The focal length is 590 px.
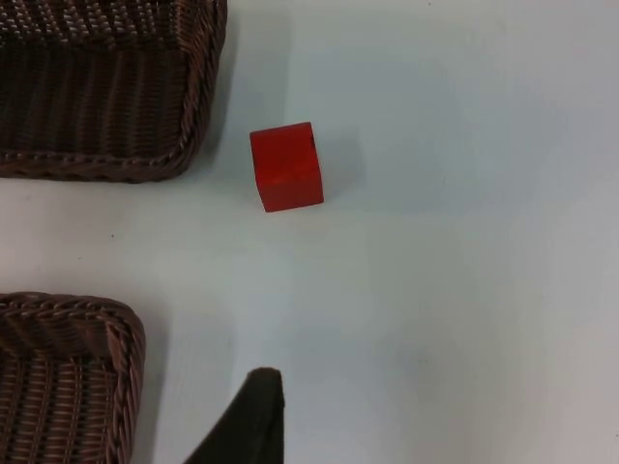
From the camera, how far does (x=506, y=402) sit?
412 mm

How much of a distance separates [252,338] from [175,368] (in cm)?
6.1

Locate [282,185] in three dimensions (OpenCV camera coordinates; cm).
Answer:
(-1.9, -4.8, 44.6)

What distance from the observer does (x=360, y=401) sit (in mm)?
421

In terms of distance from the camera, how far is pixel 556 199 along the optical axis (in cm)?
46.8

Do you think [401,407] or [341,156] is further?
[341,156]

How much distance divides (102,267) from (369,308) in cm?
21.9

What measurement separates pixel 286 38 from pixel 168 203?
0.196 meters

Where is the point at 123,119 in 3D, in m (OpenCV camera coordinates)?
(-0.161, -0.113, 0.517)

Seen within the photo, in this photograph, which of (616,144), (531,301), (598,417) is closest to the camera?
(598,417)

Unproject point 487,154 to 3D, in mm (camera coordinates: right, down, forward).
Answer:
(148, -78, 490)

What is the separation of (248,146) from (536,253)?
252 mm

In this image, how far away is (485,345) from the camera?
429mm

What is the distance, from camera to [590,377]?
0.414 meters

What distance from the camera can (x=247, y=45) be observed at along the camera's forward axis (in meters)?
0.557

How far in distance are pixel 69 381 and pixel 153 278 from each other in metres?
0.097

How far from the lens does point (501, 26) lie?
53.9 cm

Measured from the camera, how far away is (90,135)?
51.2 centimetres

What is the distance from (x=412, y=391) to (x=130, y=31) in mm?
399

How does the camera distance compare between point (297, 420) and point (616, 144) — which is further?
point (616, 144)

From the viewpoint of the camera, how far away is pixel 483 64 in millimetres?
525

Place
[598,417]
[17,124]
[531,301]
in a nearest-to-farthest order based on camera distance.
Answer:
[598,417] → [531,301] → [17,124]

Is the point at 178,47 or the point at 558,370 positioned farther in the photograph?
the point at 178,47
